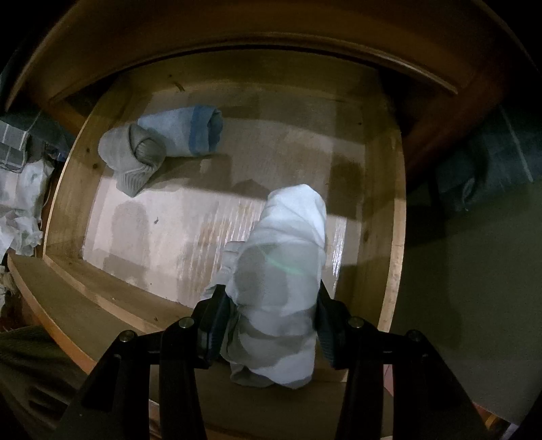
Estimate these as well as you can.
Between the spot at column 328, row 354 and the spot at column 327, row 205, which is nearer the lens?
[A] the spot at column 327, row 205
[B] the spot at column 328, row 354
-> B
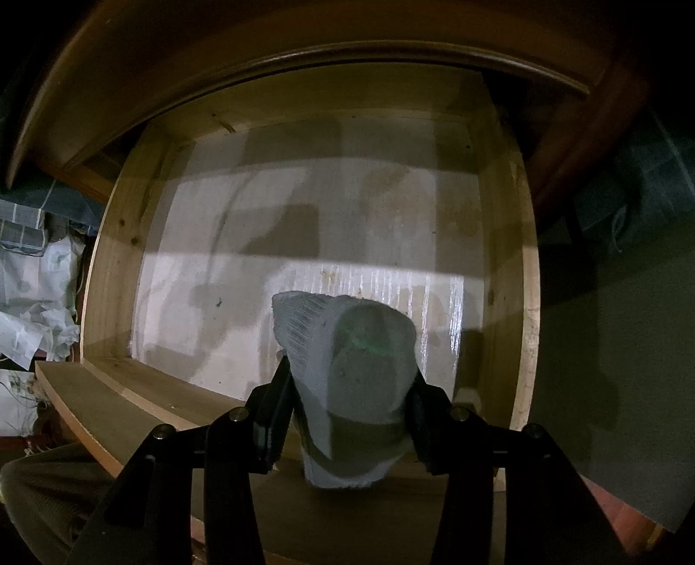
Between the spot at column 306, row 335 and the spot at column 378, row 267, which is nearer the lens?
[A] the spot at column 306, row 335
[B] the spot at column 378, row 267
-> A
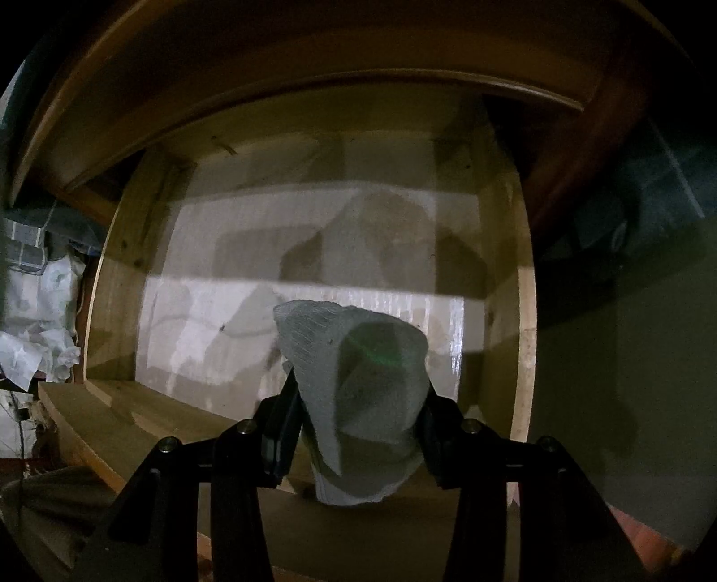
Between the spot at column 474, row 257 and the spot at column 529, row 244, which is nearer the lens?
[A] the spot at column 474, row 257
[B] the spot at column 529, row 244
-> B
